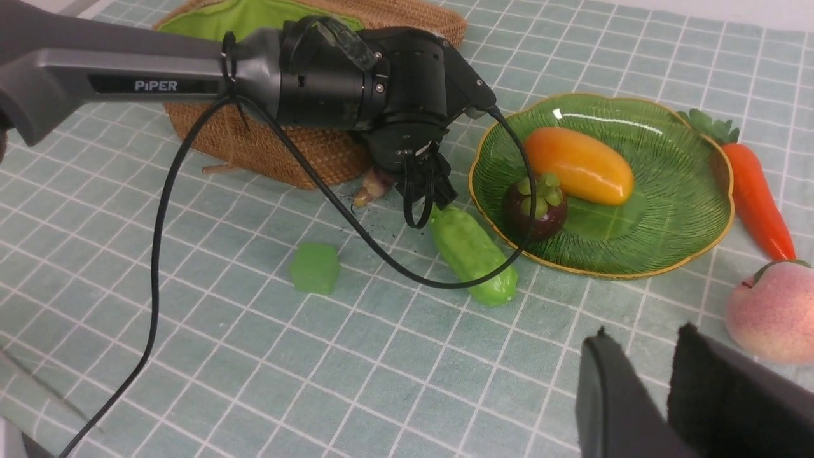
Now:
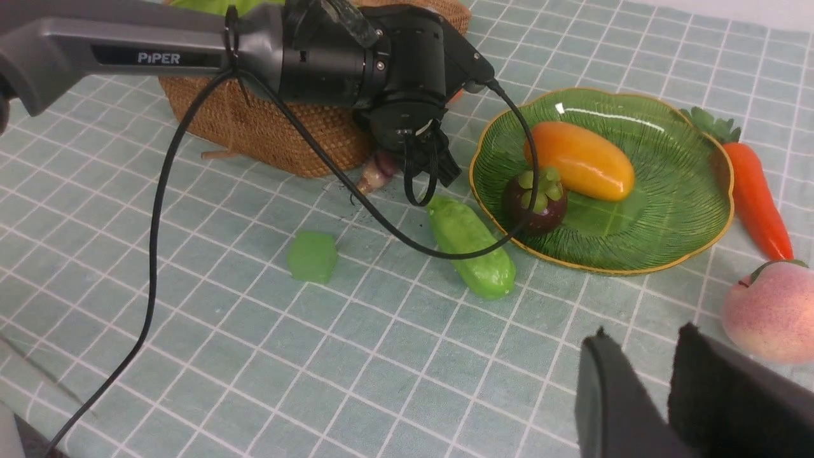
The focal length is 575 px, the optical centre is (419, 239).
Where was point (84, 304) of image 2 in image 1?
[88, 321]
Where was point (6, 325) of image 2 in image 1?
[11, 343]
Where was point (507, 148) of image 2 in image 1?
[506, 155]
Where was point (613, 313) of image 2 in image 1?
[617, 317]
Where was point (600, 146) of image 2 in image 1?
[599, 151]
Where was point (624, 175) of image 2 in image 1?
[623, 179]
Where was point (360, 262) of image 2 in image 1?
[363, 272]
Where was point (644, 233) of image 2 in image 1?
[645, 236]
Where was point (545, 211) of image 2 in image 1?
[546, 217]
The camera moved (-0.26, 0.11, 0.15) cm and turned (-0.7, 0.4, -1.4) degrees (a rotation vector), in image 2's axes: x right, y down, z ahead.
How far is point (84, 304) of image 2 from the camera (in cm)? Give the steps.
Match in image 1: (88, 321)
Lens distortion: small
With the camera's turn undone = (88, 321) rotated by (0.7, -0.4, 1.4) degrees = (81, 306)
Parallax in x = 81 − 84 = -3 px, too small to triangulate
Depth by eye ≈ 56.3 cm
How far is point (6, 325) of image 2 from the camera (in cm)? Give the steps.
Match in image 1: (11, 343)
Lens distortion: small
With the camera's turn undone = (11, 343) rotated by (0.7, -0.4, 1.4) degrees = (3, 326)
Parallax in x = 3 − 6 = -3 px, too small to triangulate
Depth by eye ≈ 55.4 cm
